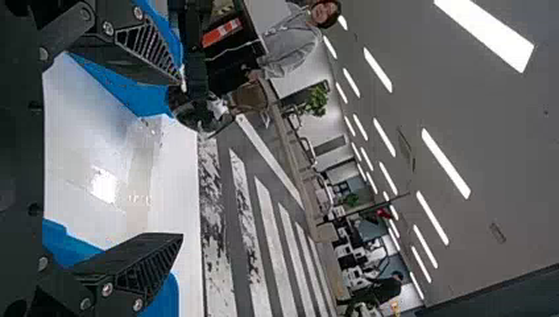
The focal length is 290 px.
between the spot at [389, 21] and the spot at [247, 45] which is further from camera The spot at [389, 21].
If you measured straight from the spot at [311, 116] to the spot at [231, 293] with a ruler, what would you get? 7.81 m.
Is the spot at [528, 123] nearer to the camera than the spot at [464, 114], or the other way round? The spot at [528, 123].
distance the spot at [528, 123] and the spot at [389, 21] 2.70 m.
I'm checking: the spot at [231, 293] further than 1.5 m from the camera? Yes.
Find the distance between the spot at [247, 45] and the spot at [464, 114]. 2.79 m.
